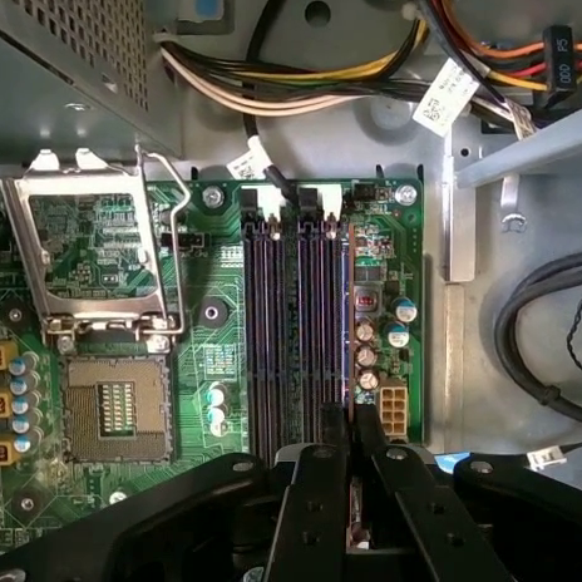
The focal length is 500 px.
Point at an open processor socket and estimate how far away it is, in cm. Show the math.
Pixel: (114, 408)
Edge pixels: (116, 358), (118, 461)
Size in pixels = sqrt((118 - 116)**2 + (461 - 358)**2) = 103 px
Real size ~ 4.1 cm
Distance from the camera = focal length * real size / size in pixels = 500 * 4.1 / 103 = 19.9 cm
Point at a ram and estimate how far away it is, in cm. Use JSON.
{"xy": [348, 333], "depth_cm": 18.3}
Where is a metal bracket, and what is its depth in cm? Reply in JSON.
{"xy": [458, 206], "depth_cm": 19.2}
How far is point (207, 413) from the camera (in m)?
0.19
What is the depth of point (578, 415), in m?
0.19
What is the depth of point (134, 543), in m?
0.09
